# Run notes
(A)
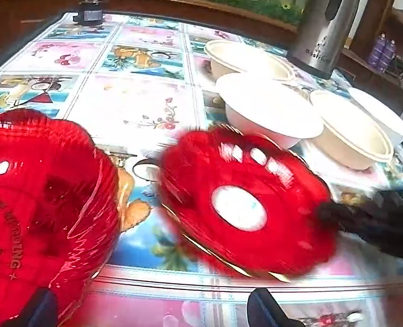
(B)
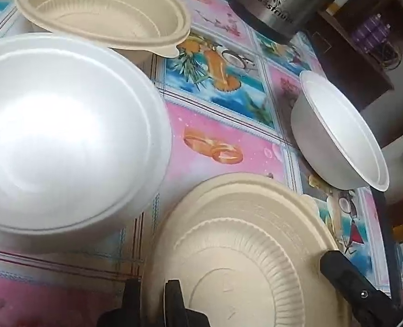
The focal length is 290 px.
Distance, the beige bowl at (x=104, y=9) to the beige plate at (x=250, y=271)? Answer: 26.9 cm
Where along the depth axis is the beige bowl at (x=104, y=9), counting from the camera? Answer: 25.1 cm
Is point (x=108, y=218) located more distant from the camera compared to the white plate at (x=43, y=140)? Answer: no
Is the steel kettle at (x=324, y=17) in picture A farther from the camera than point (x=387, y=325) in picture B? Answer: yes
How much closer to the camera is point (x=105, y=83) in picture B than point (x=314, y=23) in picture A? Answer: 43.4 cm
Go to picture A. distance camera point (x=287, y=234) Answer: 22.7 cm
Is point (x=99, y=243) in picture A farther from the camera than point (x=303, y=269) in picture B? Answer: no
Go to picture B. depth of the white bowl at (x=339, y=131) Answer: 33.5 cm
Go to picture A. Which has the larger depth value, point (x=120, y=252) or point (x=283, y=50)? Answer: point (x=283, y=50)
